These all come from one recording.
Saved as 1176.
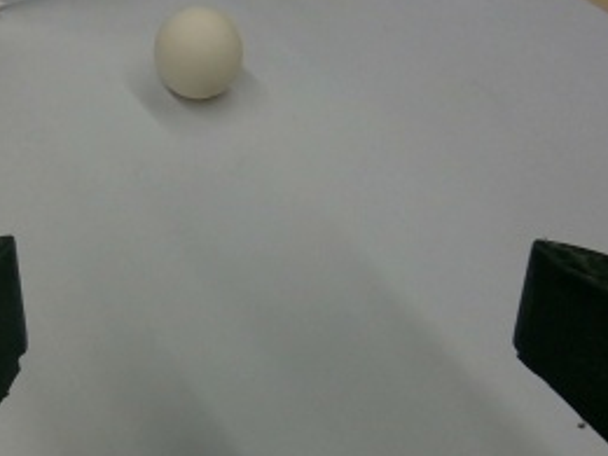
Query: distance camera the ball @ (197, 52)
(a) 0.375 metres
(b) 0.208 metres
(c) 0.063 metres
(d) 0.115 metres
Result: (b)
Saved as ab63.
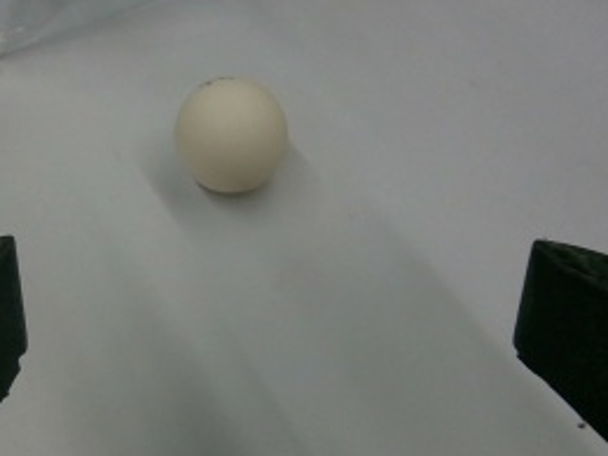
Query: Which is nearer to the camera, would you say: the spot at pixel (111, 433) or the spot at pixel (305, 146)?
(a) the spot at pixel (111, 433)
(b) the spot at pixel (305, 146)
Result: (a)
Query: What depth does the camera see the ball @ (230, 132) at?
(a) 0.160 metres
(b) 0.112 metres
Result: (a)
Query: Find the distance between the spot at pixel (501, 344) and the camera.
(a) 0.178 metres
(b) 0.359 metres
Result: (a)
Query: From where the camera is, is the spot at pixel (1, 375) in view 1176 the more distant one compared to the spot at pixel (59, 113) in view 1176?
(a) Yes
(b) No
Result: (b)
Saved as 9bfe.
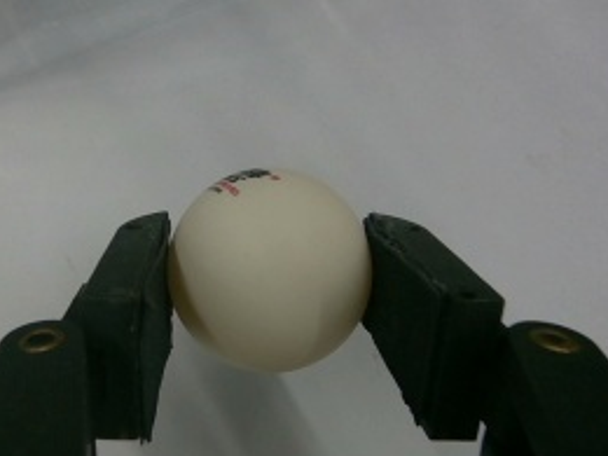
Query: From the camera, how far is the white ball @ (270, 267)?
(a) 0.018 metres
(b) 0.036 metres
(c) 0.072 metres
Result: (c)
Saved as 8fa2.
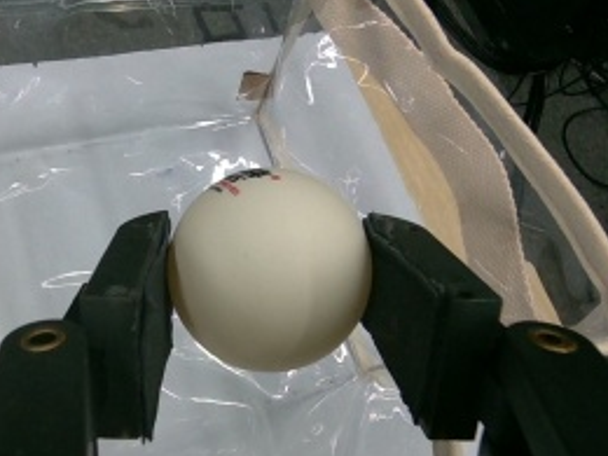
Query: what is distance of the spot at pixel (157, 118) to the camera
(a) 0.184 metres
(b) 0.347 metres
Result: (b)
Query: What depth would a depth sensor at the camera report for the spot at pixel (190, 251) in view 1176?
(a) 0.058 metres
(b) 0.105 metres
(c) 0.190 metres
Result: (c)
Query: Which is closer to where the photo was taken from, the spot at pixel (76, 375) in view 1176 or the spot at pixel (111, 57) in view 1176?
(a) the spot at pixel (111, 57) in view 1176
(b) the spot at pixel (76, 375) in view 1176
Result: (b)
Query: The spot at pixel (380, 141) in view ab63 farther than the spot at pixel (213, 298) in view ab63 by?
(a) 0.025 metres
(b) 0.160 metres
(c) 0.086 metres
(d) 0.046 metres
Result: (d)
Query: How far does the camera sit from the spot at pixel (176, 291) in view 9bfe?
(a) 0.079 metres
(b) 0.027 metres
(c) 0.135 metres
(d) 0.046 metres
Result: (a)
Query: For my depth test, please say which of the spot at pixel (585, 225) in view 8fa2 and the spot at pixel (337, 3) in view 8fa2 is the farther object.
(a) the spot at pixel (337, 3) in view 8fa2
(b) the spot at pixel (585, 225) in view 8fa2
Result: (a)
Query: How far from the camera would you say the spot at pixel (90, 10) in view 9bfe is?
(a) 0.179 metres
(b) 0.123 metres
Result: (a)
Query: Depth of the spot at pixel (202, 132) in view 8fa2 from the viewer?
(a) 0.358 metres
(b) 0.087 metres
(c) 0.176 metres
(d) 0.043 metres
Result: (a)
